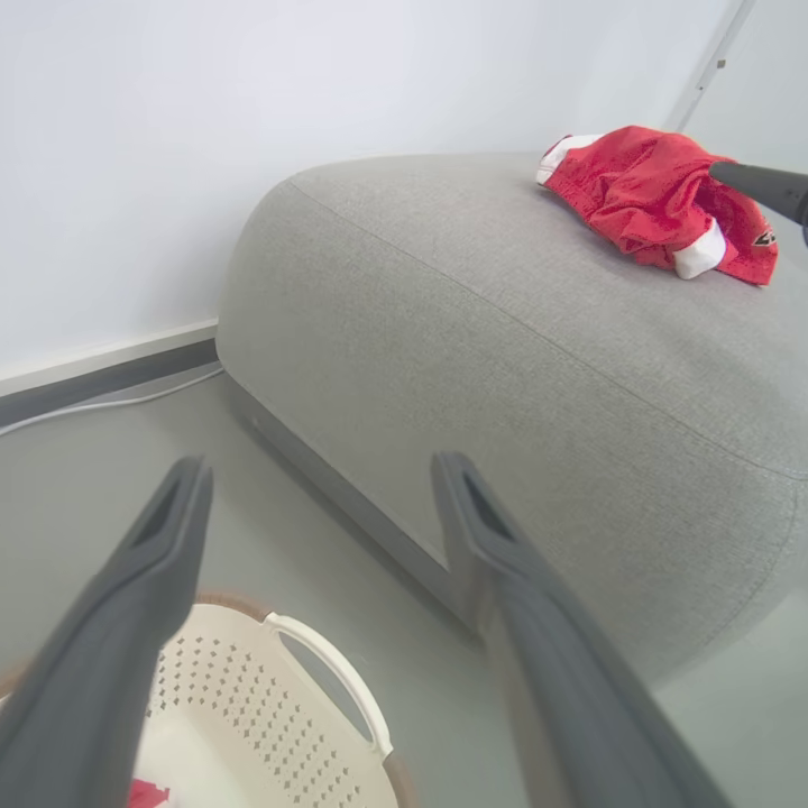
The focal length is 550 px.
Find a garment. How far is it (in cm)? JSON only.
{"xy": [682, 222], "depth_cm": 44.2}
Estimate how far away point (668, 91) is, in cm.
143.8
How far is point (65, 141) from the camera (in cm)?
50.7
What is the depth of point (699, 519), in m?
0.345
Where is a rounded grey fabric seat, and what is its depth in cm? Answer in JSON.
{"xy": [443, 323], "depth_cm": 43.2}
